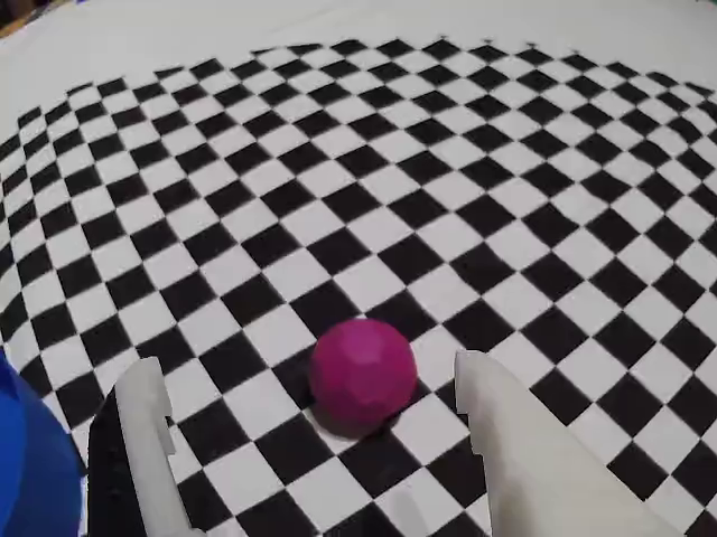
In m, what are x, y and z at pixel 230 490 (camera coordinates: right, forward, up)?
(-0.055, 0.178, -0.072)

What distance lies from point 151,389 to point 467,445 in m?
0.115

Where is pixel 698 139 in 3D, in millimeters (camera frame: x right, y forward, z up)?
(166, 302, 71)

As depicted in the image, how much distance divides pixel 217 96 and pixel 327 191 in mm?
111

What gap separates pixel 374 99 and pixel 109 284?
0.168m

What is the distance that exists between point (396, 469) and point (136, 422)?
0.110m

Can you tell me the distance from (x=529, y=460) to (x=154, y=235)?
218 mm

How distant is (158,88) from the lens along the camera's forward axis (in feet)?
1.087

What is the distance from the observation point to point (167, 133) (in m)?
0.301

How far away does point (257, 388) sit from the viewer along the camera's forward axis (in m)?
0.203

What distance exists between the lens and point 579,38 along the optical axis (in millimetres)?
372

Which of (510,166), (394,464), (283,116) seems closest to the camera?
(394,464)

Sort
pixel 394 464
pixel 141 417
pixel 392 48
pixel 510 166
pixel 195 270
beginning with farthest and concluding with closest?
pixel 392 48 > pixel 510 166 > pixel 195 270 > pixel 394 464 > pixel 141 417

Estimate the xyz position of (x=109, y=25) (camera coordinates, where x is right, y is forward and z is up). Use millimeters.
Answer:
(-235, 401, 192)

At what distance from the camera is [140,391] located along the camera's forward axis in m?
0.102

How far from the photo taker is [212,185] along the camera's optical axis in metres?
0.273

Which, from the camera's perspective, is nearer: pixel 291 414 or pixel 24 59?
pixel 291 414

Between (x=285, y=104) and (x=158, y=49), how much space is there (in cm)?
13.0

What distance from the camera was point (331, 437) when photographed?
0.192 metres

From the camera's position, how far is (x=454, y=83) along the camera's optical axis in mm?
328

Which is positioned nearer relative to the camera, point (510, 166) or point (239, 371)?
point (239, 371)

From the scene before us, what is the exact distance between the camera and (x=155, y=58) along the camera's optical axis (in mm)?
356
